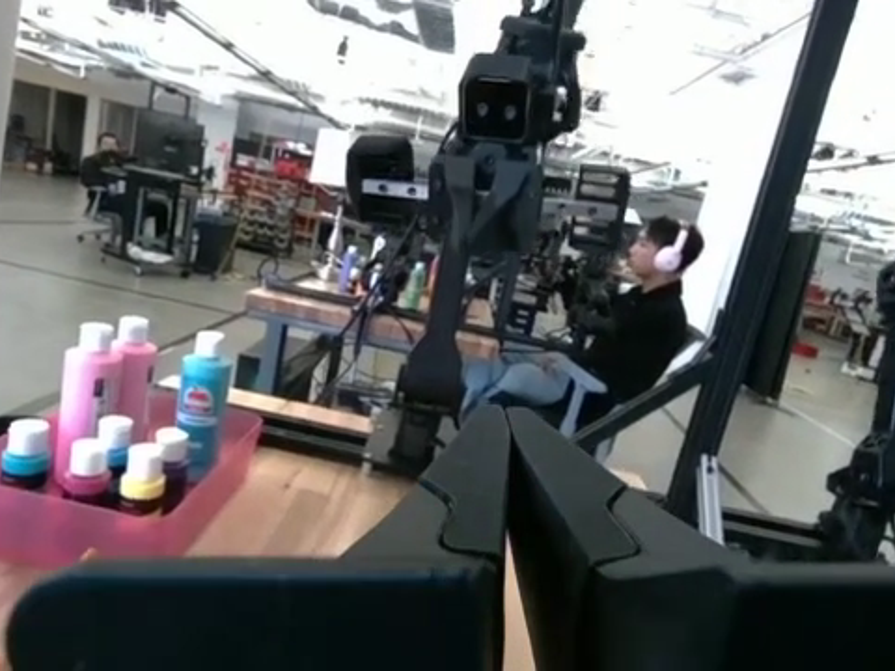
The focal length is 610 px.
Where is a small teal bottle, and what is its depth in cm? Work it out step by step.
Pixel: (207, 366)
Endpoints: (177, 402), (225, 408)
Apparent span = sqrt((225 - 177)^2 + (408 - 402)^2) = 48 px
Real span ≈ 4.9 cm
Distance from the camera = focal length * real span / apparent span = 610 * 4.9 / 48 = 62.3 cm
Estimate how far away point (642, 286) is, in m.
2.102
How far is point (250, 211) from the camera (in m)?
5.110
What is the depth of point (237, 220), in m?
5.060
